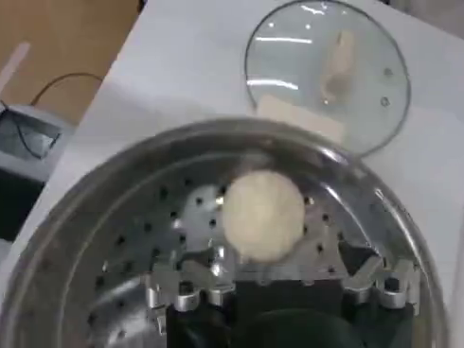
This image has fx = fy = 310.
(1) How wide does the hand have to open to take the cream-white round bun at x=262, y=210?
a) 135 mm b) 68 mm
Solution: b
